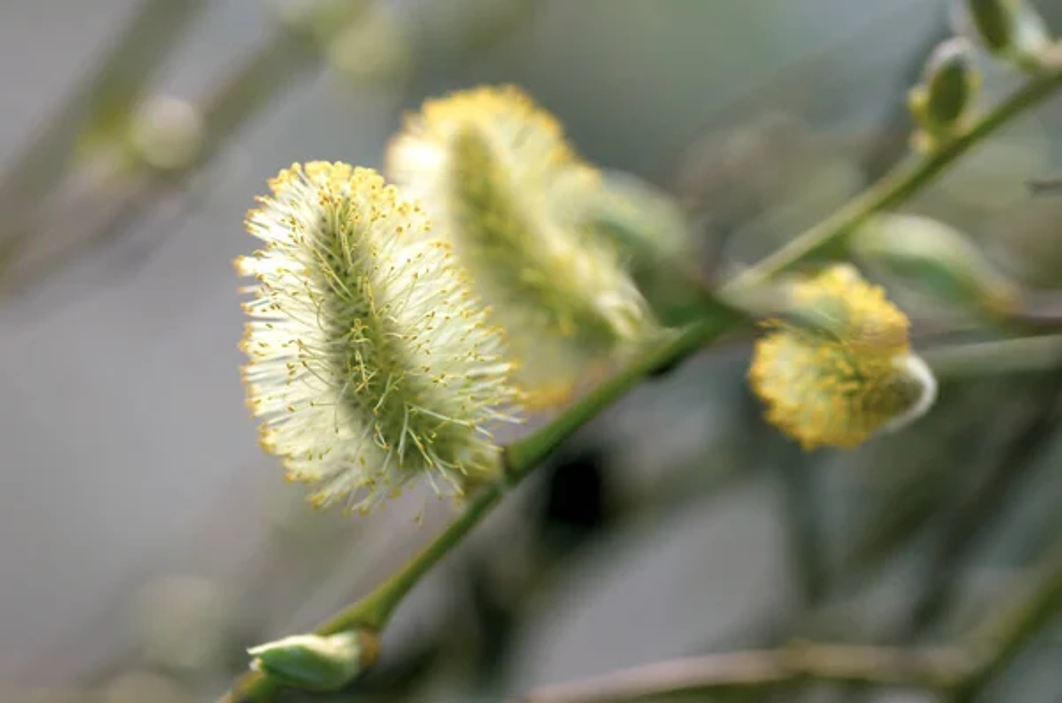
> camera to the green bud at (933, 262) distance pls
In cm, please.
That's 17.7 cm.
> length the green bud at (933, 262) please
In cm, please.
Estimated 1.7 cm.
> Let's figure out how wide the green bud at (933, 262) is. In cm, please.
0.7 cm wide.
